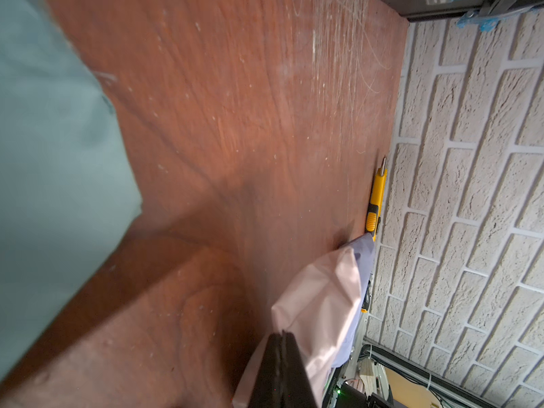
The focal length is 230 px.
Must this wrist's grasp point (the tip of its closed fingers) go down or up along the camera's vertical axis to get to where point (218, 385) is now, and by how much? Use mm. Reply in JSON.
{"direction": "down", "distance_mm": 51}

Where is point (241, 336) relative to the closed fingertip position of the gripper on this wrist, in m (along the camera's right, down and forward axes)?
(-0.024, 0.028, 0.055)

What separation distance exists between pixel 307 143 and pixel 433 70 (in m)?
0.393

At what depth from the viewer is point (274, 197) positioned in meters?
0.147

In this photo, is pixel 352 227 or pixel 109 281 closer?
pixel 109 281

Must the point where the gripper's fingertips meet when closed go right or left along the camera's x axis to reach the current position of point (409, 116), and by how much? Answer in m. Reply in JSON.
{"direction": "right", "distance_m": 0.270}

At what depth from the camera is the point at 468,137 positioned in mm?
405

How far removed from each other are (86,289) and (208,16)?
98 millimetres

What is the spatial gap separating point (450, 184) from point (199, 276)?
20.73 inches

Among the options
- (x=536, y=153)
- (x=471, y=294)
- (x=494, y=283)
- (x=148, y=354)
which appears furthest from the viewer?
(x=471, y=294)

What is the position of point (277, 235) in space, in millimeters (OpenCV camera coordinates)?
(5, 21, 161)

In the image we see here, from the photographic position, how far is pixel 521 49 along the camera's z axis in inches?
13.06

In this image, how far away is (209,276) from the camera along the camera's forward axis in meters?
0.114

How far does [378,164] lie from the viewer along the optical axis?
1.318 ft

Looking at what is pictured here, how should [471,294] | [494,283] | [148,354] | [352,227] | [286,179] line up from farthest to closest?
[471,294], [494,283], [352,227], [286,179], [148,354]

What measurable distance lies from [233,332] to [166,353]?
0.151 feet

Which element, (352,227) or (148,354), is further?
(352,227)

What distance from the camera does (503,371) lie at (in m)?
0.530

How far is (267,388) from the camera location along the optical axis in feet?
0.211

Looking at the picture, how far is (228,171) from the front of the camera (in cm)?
11.2

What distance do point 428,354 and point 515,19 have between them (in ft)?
2.449

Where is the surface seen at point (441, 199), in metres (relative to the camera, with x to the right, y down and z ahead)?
(0.360, -0.009, 0.468)

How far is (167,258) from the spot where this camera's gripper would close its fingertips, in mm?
57

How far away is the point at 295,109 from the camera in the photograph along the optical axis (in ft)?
0.487

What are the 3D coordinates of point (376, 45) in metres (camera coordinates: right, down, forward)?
(0.117, -0.165, 0.255)

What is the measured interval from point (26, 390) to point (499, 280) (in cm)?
69.0

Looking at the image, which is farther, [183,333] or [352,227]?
[352,227]
